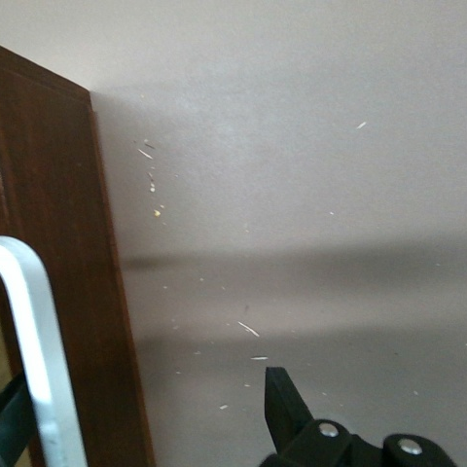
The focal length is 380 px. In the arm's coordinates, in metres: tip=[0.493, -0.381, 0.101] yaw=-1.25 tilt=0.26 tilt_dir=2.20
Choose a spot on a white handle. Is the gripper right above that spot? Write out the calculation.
White handle: at (17, 263)
Going straight down, the gripper lands at: (202, 300)
Error right in the picture ≈ -0.030 m
Error up in the picture ≈ 0.061 m
Picture right, in the arm's axes = (cos(yaw), sin(yaw)) = (cos(-1.25), sin(-1.25)) = (0.315, -0.949)
Picture up, in the arm's axes = (-sin(yaw), cos(yaw)) = (0.949, 0.315)
Move = error right × picture right + error up × picture up = -0.030 × (0.315, -0.949) + 0.061 × (0.949, 0.315) = (0.048, 0.048) m
Goal = tip + move = (0.493, -0.381) + (0.048, 0.048) = (0.541, -0.333) m
Length of the move = √(0.048² + 0.048²) = 0.068 m
Lined up (within 0.02 m)? 0.068 ≥ 0.02, so no
